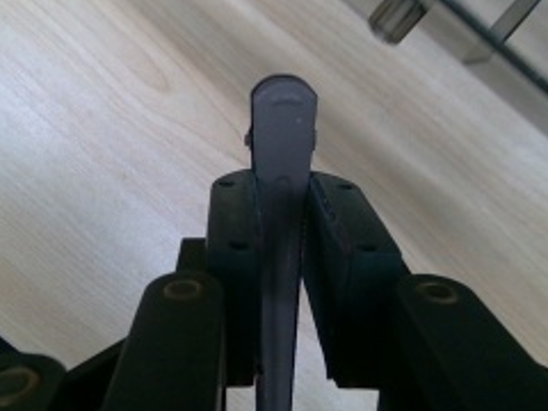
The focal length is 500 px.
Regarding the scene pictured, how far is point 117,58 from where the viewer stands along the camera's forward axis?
198 millimetres

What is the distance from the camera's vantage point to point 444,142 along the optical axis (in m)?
0.207

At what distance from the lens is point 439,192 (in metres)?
0.210

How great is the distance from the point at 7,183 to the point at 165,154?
0.230ft

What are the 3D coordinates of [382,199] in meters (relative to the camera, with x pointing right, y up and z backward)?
(0.045, 0.002, -0.210)

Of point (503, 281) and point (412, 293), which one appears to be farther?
point (503, 281)

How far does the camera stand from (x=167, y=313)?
0.066 metres

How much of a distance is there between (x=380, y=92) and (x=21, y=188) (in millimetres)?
156

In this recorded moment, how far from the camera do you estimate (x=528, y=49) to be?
201 millimetres

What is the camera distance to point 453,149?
20.7cm

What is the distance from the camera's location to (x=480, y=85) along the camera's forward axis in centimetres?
20.3

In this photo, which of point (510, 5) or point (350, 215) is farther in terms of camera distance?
point (510, 5)

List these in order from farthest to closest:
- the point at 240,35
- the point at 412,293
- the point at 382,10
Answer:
the point at 240,35 > the point at 382,10 > the point at 412,293

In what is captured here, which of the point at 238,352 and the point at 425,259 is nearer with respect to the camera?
the point at 238,352

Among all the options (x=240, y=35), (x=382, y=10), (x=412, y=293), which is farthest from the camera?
(x=240, y=35)

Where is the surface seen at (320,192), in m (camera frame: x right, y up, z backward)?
(0.009, 0.002, -0.094)

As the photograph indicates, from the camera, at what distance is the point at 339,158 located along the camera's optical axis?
0.207m

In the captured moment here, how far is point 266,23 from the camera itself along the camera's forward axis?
7.77 inches

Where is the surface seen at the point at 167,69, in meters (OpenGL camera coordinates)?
(-0.044, 0.056, -0.200)

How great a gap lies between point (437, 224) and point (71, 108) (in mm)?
160

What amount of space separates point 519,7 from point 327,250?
0.543 feet

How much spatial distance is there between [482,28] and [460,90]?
25 mm

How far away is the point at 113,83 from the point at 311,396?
0.528ft
